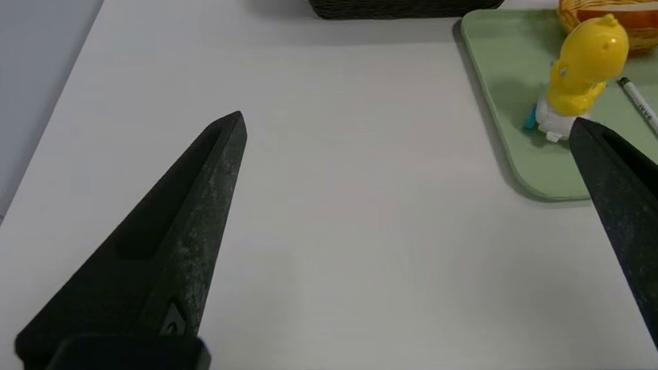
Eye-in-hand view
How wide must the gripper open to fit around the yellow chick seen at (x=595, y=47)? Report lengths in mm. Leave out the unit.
47
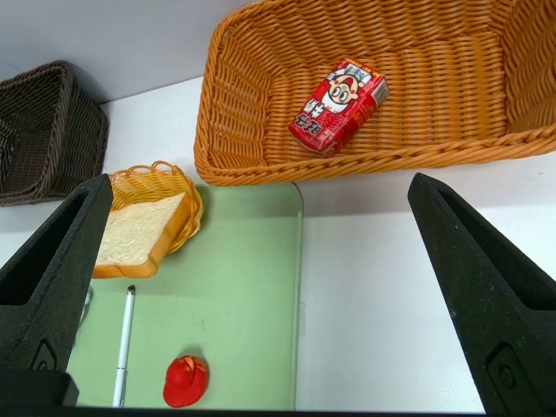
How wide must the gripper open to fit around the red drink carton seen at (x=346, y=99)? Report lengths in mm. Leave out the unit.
56
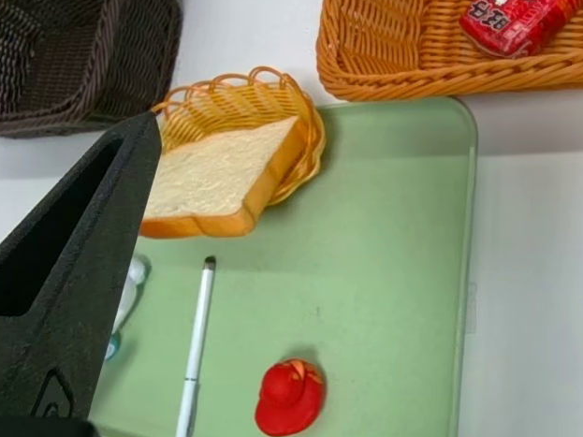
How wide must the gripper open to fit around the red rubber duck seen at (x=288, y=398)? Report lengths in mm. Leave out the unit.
41
